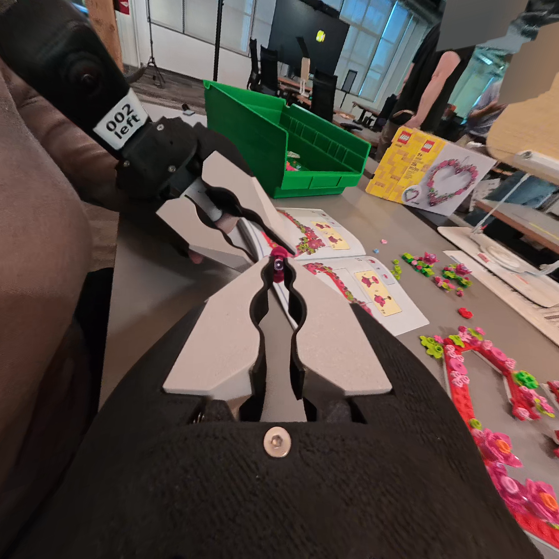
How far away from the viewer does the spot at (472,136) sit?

2489 mm from the camera.

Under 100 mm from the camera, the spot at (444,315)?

No

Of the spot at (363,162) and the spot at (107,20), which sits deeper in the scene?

The spot at (107,20) is the more distant one.

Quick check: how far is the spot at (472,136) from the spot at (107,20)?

About 3518 mm, straight-line.

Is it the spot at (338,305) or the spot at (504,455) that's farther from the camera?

The spot at (504,455) is the more distant one.

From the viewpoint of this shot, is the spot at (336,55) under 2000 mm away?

No

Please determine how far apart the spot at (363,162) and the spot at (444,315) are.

Around 319 mm, point to point.

